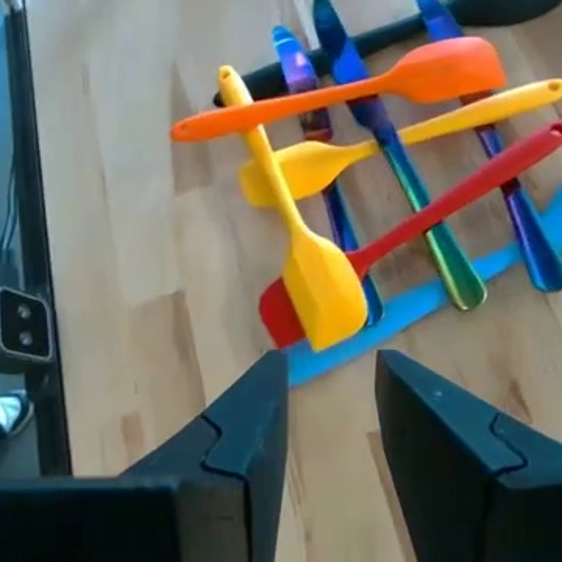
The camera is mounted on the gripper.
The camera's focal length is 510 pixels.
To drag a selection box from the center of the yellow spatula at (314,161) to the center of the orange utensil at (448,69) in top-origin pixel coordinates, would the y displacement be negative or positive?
negative
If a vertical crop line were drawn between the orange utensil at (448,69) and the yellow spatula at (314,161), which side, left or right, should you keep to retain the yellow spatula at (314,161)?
left
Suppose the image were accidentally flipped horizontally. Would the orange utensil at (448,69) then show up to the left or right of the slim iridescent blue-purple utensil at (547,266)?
right
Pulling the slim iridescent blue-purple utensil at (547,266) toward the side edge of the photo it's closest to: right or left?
right
